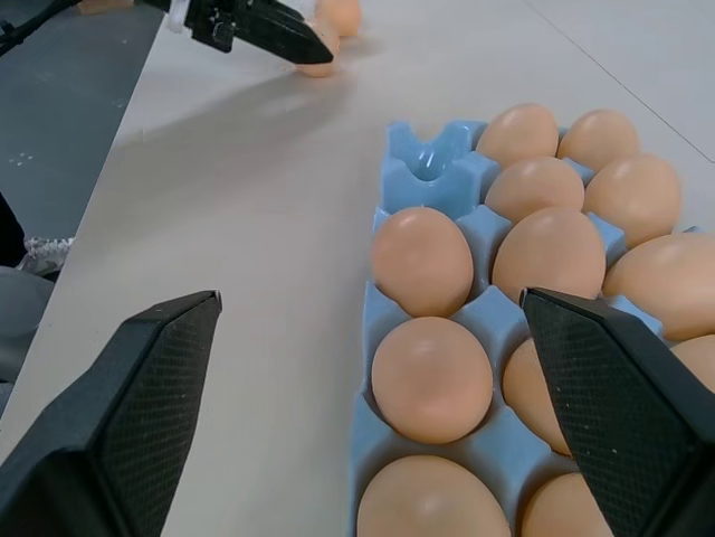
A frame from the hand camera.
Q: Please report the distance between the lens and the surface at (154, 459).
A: It's about 68 mm away.
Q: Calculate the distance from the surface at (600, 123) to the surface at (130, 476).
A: They're about 252 mm apart.
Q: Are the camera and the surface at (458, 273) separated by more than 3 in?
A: Yep
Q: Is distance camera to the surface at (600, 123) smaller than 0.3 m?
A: Yep
